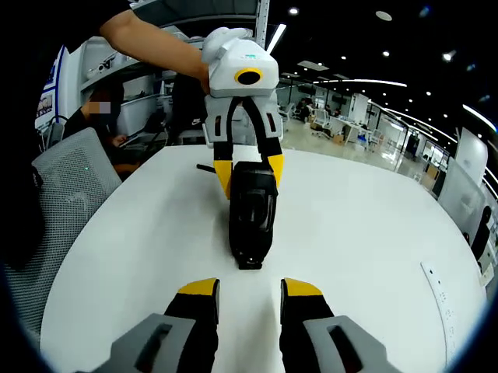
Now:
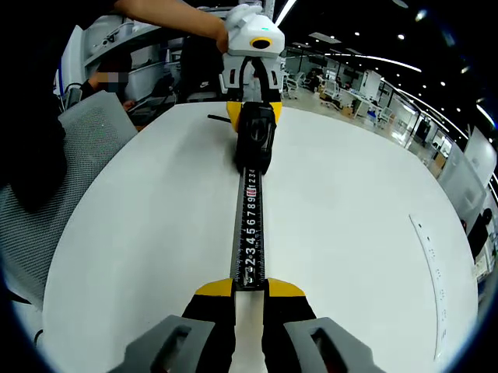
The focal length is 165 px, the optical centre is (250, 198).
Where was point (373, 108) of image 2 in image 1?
[362, 132]
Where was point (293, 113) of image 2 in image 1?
[291, 156]
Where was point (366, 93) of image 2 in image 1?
[354, 118]
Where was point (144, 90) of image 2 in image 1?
[136, 124]
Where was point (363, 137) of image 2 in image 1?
[364, 173]
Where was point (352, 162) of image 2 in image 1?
[358, 211]
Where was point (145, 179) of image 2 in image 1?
[127, 251]
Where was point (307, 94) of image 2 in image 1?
[298, 125]
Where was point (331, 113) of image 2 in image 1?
[323, 143]
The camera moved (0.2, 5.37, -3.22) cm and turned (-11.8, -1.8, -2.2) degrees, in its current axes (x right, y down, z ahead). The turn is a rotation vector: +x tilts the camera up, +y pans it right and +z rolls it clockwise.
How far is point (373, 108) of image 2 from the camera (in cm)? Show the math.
In image 1: (362, 132)
Lens distortion: too large to triangulate
Depth by eye: about 319.5 cm
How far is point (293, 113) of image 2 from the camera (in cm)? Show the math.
In image 1: (291, 156)
Lens distortion: too large to triangulate
Depth by eye: about 44.6 cm
